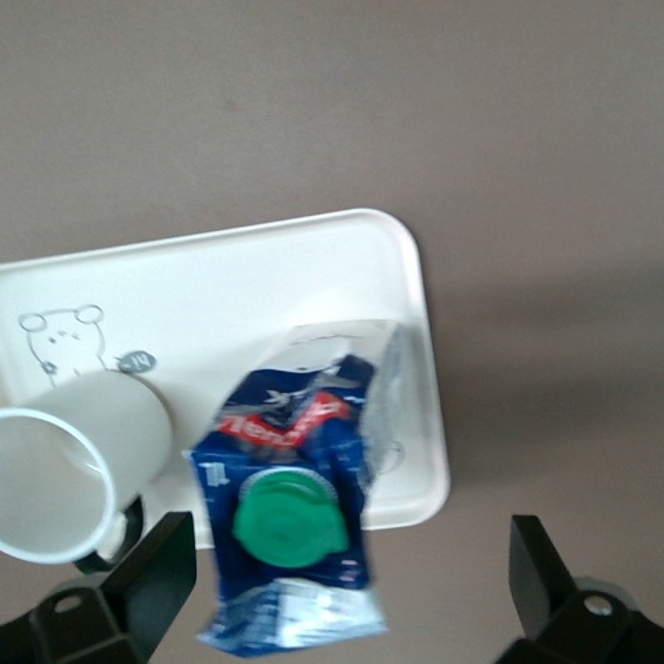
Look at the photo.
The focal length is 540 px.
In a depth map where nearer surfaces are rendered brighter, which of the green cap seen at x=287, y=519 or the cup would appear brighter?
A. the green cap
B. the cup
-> A
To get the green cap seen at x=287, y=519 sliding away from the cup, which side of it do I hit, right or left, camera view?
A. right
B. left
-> B
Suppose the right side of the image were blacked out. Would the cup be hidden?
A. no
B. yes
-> A
